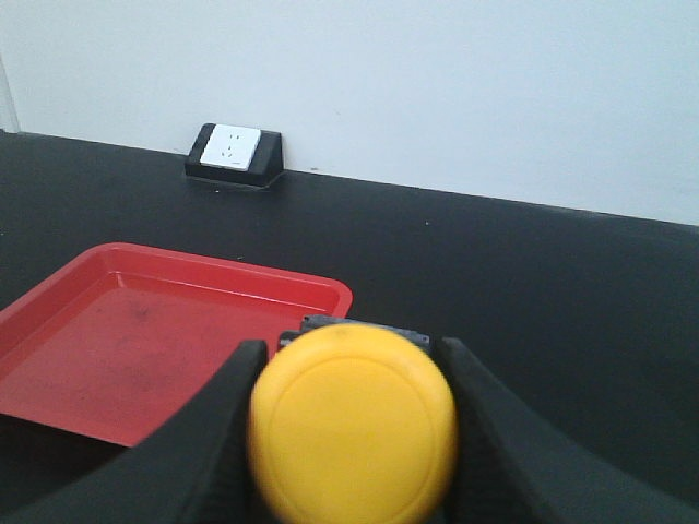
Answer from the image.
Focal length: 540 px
So how far away from us is the spot at (622, 370) in this picture? I need it in centimeters. No need to be exact. Tell me briefly.

Approximately 55 cm.

How far into the scene is the spot at (82, 265), counting from the camera? I need it in centimeters. No need to be exact. Tell me briefly.

Maybe 64 cm.

between the spot at (626, 442) and the spot at (443, 70) which is further from camera
Tell me briefly.

The spot at (443, 70), by depth.

Is it the case that the spot at (173, 81) is closer to the camera than the spot at (419, 460)?

no

